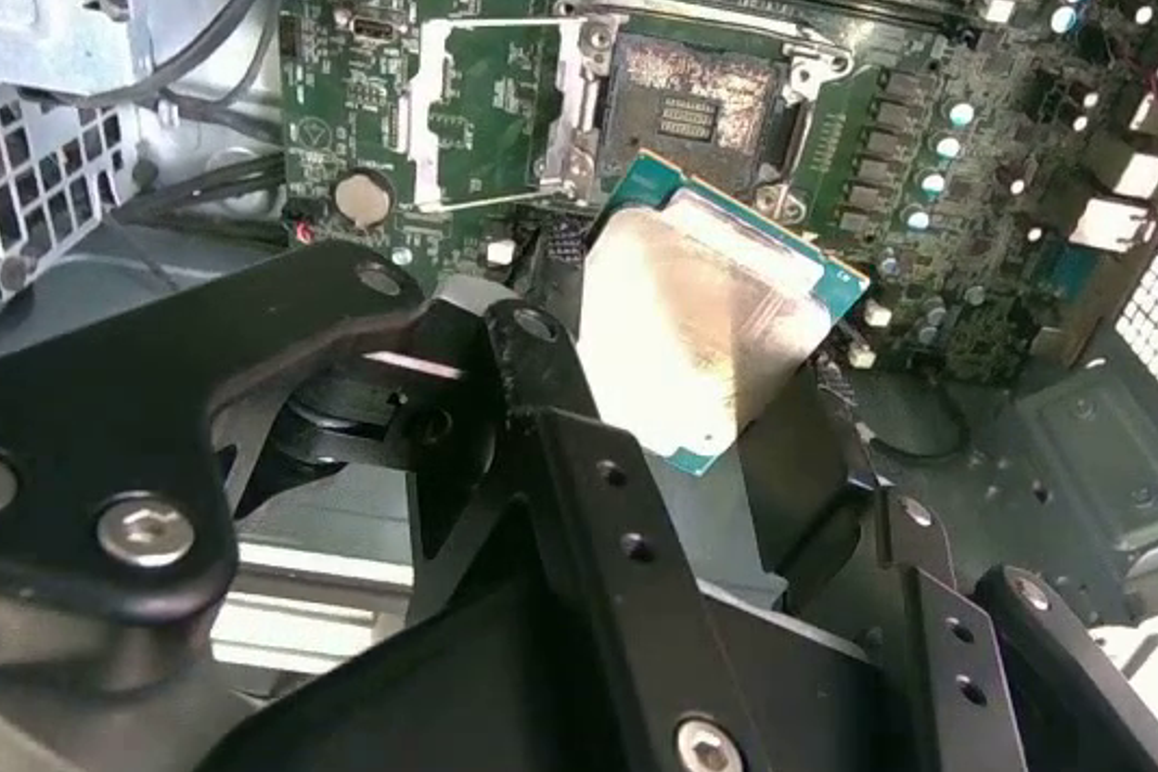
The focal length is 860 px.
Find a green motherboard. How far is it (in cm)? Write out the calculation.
Pixel: (879, 55)
Edges: (287, 124), (1124, 124)
Apparent size = 1124 - 287 = 837 px
Real size: about 29.4 cm
Depth = focal length * real size / apparent size = 860 * 29.4 / 837 = 30.2 cm
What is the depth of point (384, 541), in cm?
23.5
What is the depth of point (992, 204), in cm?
32.1
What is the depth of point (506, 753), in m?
0.063
